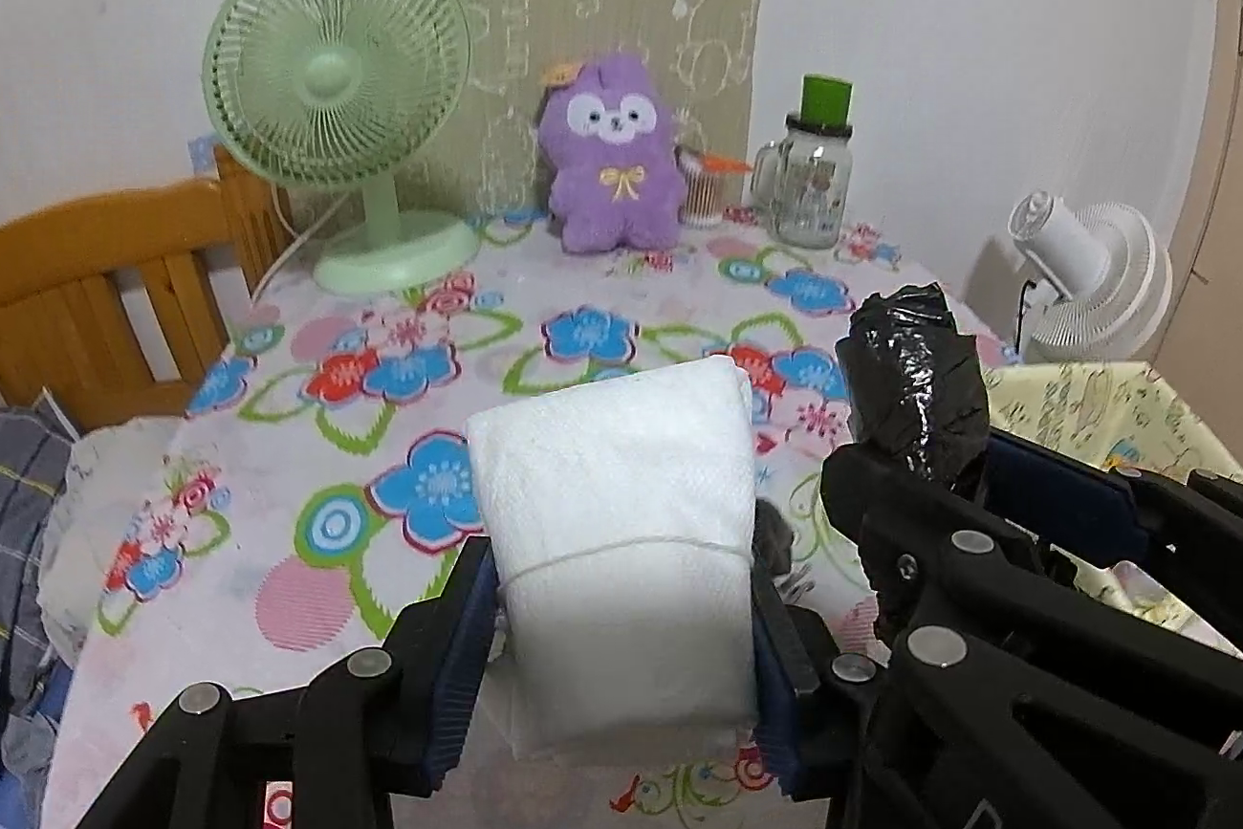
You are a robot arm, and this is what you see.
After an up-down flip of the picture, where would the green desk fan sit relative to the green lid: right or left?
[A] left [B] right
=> [A]
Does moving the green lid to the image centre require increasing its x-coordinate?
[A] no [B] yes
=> [A]
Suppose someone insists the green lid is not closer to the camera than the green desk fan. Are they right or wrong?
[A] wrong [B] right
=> [B]
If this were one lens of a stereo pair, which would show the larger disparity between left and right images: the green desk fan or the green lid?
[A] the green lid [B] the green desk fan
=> [B]
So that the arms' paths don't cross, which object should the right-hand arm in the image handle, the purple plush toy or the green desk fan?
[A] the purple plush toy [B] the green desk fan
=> [A]
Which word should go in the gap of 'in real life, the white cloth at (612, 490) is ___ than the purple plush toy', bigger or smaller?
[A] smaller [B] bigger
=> [A]
